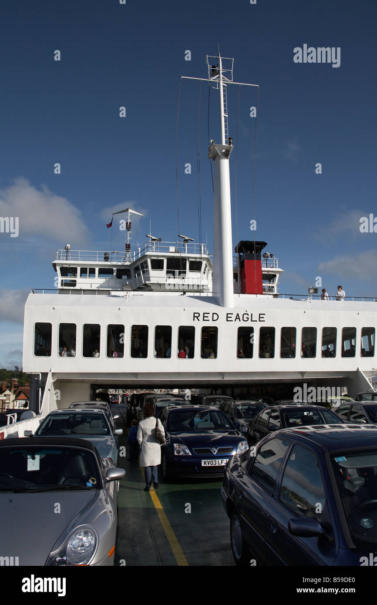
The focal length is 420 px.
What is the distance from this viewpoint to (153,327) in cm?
1798

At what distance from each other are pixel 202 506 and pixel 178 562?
2.26 m

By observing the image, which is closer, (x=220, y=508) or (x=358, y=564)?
(x=358, y=564)

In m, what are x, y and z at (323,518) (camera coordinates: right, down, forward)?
(0.97, 1.56, 3.00)

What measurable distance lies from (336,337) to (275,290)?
15790 millimetres

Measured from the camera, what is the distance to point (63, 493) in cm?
418

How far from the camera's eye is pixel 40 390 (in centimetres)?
1808

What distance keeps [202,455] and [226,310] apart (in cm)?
1113

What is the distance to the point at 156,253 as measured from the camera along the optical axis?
2730 centimetres

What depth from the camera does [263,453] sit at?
4406 millimetres

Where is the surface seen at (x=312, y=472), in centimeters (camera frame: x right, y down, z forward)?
(100, 136, 334)

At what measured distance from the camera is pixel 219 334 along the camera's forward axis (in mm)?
18500

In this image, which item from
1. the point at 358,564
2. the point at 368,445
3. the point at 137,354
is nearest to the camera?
the point at 358,564

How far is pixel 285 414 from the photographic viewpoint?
9734 millimetres

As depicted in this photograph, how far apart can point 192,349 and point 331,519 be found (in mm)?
15535

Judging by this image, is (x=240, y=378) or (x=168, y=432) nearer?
(x=168, y=432)

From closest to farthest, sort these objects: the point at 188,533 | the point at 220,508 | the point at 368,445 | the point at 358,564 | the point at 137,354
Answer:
the point at 358,564 < the point at 368,445 < the point at 188,533 < the point at 220,508 < the point at 137,354

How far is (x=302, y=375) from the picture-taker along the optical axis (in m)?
19.7

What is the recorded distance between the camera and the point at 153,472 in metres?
7.97

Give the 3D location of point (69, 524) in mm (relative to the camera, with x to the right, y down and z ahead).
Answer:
(-1034, 1938, 3633)

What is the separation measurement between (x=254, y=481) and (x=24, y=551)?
2221 mm

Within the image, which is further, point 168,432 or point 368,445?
point 168,432

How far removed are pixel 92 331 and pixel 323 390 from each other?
12.6 m
